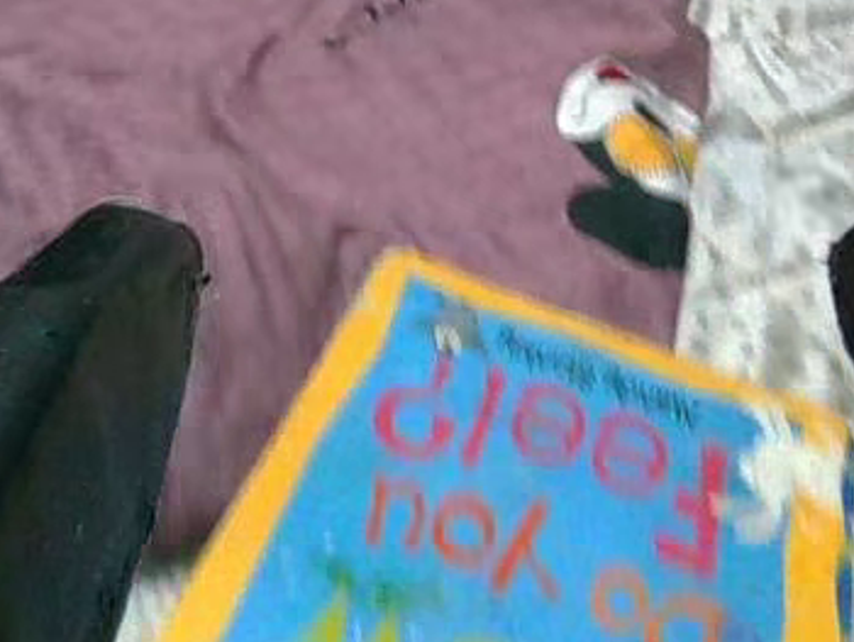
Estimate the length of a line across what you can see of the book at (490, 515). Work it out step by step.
Real span ≈ 18.1 cm
Edge pixels: (225, 515), (850, 515)
Span in pixels = 850 - 225 = 625 px
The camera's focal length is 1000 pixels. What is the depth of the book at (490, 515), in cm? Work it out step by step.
Depth = focal length × real span / span in pixels = 1000 × 18.1 / 625 = 29.0 cm
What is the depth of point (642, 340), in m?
0.361
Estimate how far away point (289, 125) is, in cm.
43.6
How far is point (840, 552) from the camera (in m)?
0.286
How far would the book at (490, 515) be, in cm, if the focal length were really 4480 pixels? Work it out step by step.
Depth = focal length × real span / span in pixels = 4480 × 18.1 / 625 = 129.7 cm
